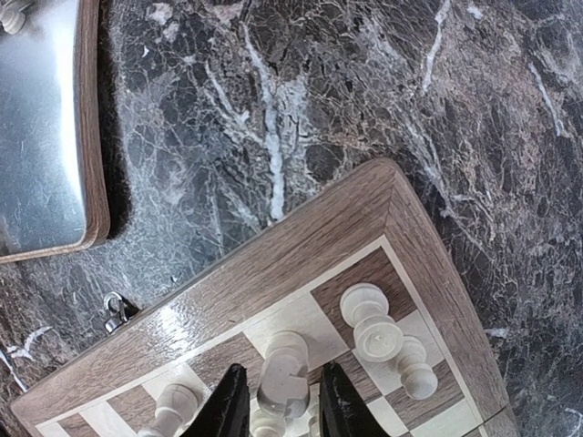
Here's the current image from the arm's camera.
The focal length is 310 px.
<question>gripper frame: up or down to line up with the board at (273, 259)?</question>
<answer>up</answer>
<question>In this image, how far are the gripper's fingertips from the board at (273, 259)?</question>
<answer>41 millimetres</answer>
